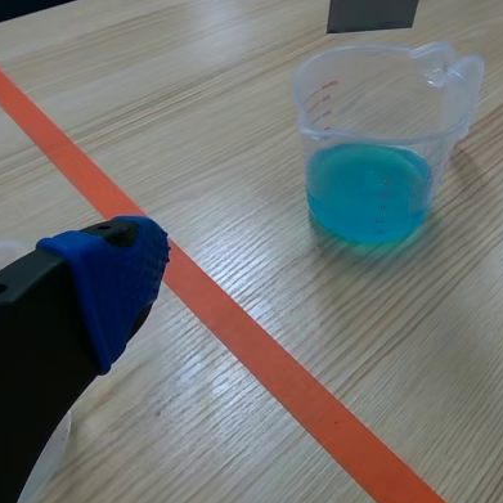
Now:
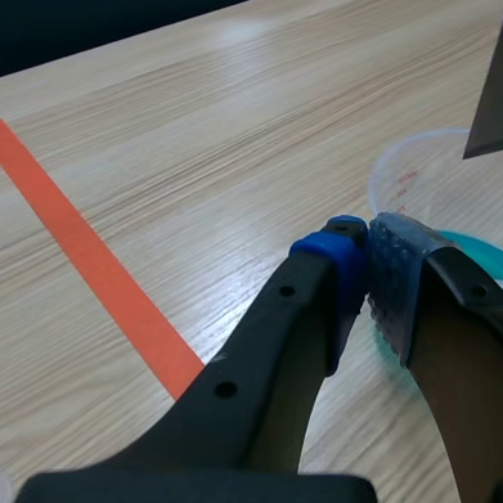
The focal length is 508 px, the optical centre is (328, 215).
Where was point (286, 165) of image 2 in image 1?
[243, 94]
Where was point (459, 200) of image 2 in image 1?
[377, 107]
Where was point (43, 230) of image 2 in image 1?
[33, 146]
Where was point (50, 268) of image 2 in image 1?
[41, 173]
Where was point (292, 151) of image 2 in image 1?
[249, 83]
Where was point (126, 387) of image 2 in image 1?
hidden
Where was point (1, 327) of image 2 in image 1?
[4, 215]
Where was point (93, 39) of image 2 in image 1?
out of view
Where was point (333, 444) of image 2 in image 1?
[271, 288]
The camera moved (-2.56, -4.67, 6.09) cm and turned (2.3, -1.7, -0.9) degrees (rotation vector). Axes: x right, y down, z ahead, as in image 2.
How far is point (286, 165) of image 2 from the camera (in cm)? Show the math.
Same point in image 1: (243, 94)
Lens distortion: small
Corrected for the turn = (243, 94) rotated by (-2.3, 1.7, 0.9) degrees = (261, 115)
Shift in y = 115 − 165 = -50 px
Pixels from centre = 115 − 215 = -100 px
Depth = (focal length × move down − pixels from centre × move ahead) / shift = (508 × (-4.67) − (-100) × 6.09) / (-50) = (-2372.36 − (-609)) / (-50) = -1763.36 / (-50) = 35.3 cm
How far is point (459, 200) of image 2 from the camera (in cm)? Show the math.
Same point in image 1: (377, 107)
Lens distortion: small
Corrected for the turn = (377, 107) rotated by (-2.3, 1.7, 0.9) degrees = (393, 129)
Shift in y = 129 − 200 = -71 px
Pixels from centre = 129 − 215 = -86 px
Depth = (focal length × move down − pixels from centre × move ahead) / shift = (508 × (-4.67) − (-86) × 6.09) / (-71) = (-2372.36 − (-523.74)) / (-71) = -1848.62 / (-71) = 26.0 cm
